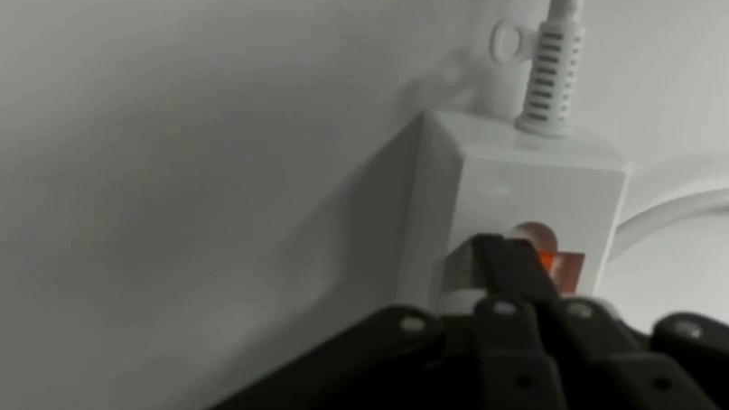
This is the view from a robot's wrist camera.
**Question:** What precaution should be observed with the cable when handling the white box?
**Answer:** Avoid pulling or sharply bending it.

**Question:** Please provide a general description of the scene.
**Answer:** A black gripper is positioned in front of a white, box-shaped electrical device resting on or against a pale surface. A white cable with a ribbed sleeve enters the top of the device, and a reddish-orange part is visible on its front, partly hidden by the gripper. Another white cable or curved tube appears at the right, and a soft shadow falls to the left of the device.

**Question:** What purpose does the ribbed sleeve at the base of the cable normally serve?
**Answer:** Protecting the cable from bending and strain.

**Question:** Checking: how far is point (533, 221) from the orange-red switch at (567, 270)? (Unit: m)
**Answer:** 0.019

